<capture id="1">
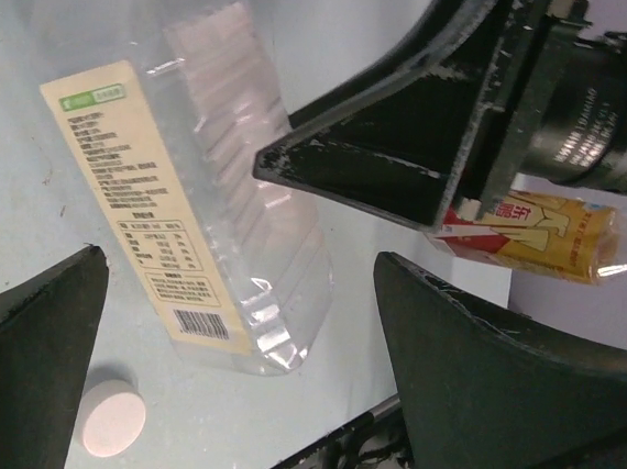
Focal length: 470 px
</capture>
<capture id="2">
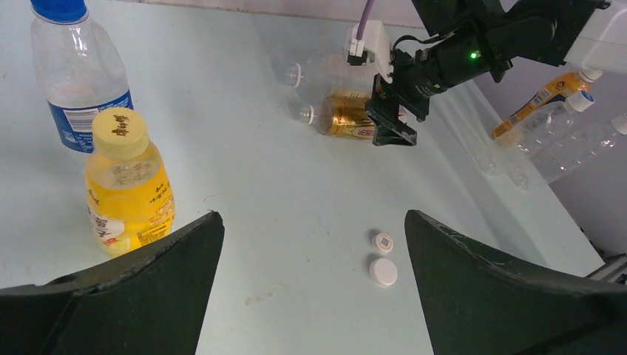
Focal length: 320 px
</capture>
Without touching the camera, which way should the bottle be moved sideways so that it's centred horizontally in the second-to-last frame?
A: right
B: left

A

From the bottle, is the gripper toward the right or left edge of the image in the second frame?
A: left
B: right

B

